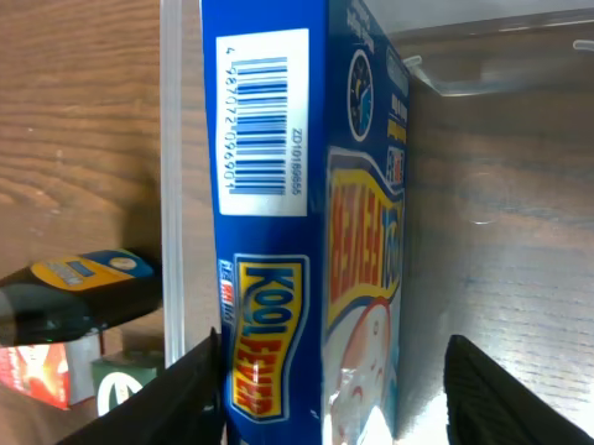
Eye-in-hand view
Operator: In the eye-in-hand camera, how far vertically is the container @ column 572, row 197 from the gripper's approach line?
Robot: Up by 0.7 inches.
Operator: In the eye-in-hand camera, how far vertically is the blue box @ column 308, row 76 from the gripper's approach line?
[A] down by 2.6 inches
[B] up by 2.6 inches
Robot: [B] up by 2.6 inches
Operator: Is the bottle @ column 74, row 296 still farther away than 7 inches along the line the tool tip is pointing?
[A] Yes
[B] No
Robot: [B] No
Operator: How far forward is the container @ column 572, row 197, measured from the fingertips along where the gripper points?
[A] 2.6 inches
[B] 0.8 inches
[C] 4.6 inches
[D] 1.4 inches
Robot: [A] 2.6 inches
